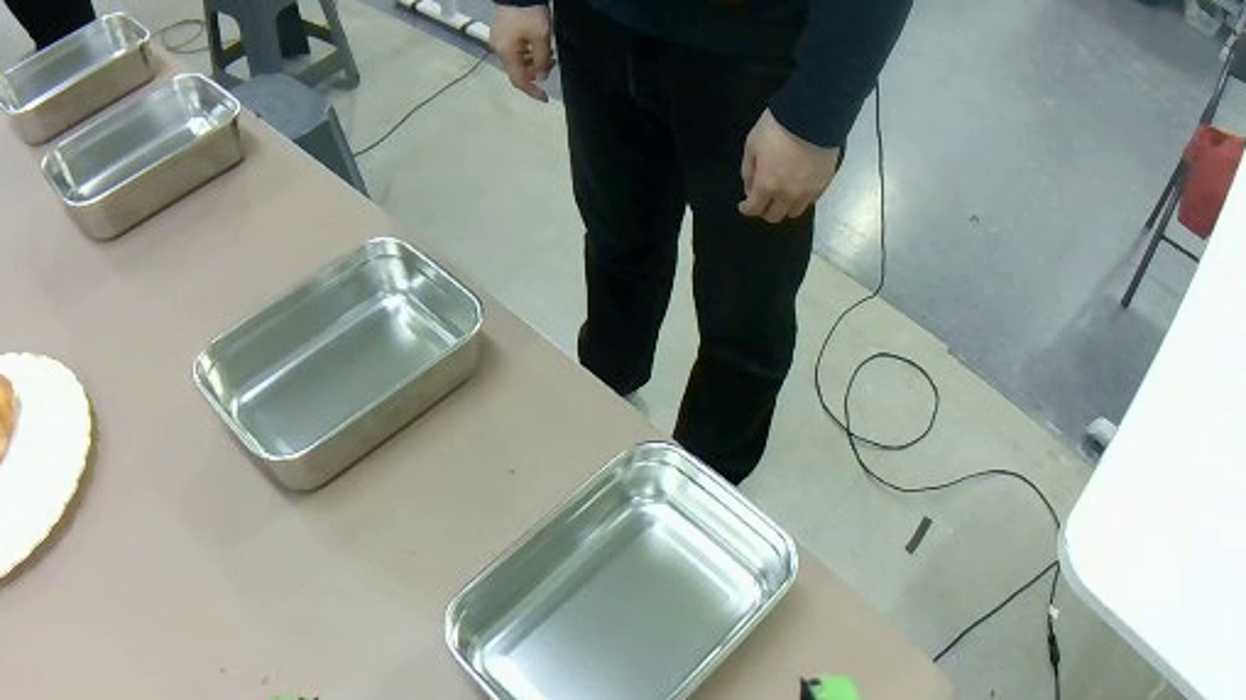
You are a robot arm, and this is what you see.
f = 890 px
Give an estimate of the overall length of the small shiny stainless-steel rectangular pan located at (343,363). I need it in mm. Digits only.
190

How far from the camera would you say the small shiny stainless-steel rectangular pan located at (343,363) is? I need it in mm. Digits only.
642

